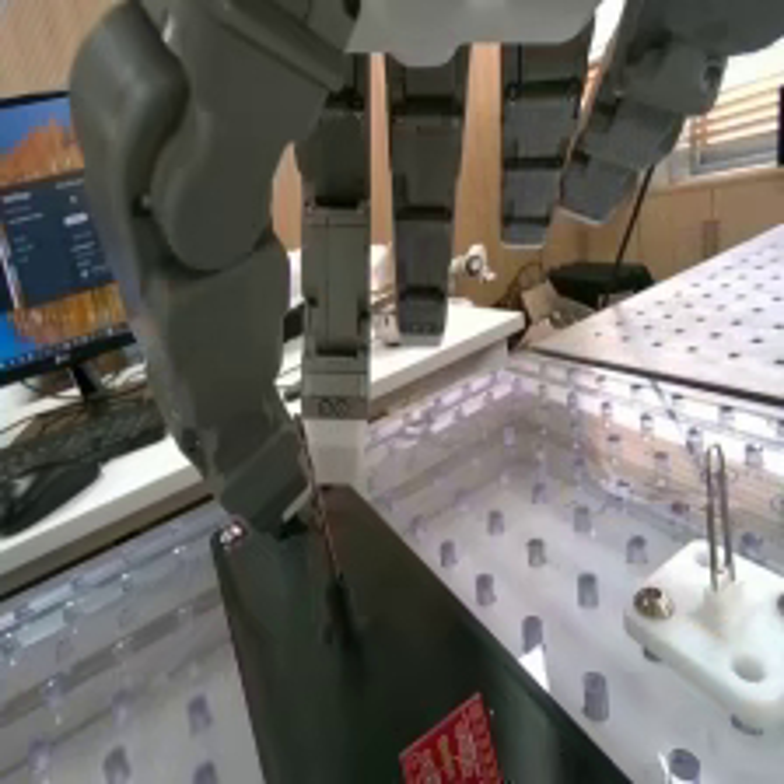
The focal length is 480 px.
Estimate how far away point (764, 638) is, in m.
0.121
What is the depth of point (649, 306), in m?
0.399
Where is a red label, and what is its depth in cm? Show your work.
Location: (460, 750)
Endpoints: (403, 758), (489, 738)
Size in pixels = sqrt((489 - 403)**2 + (758 - 738)**2) = 88 px
Real size ~ 1.9 cm
Distance = focal length * real size / size in pixels = 480 * 1.9 / 88 = 10.4 cm
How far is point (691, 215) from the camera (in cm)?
239.0
